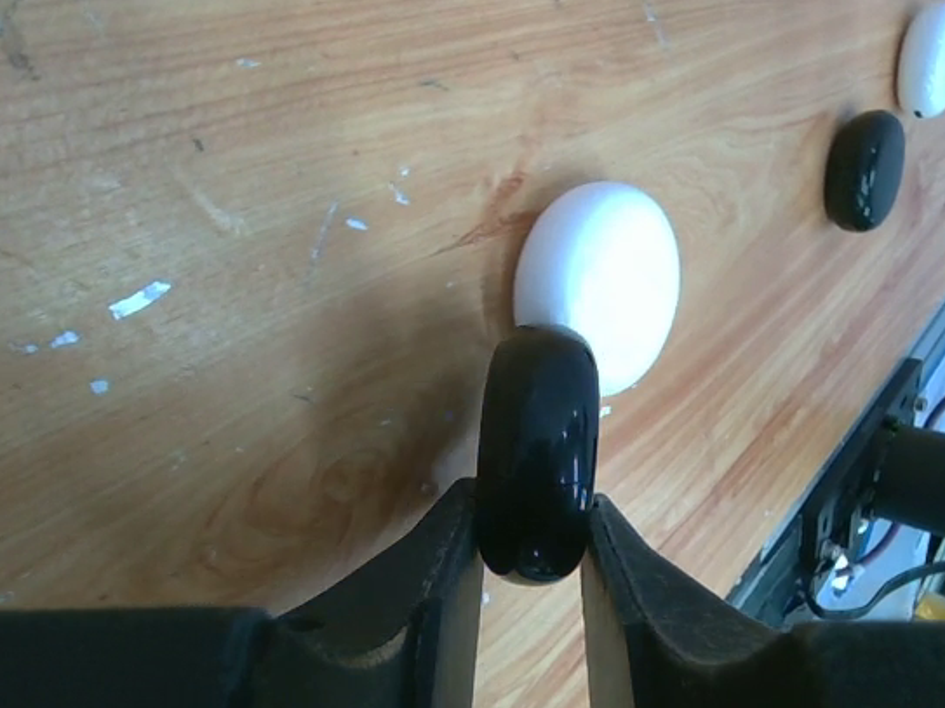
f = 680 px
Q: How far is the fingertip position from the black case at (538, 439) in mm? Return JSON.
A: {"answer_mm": 42}
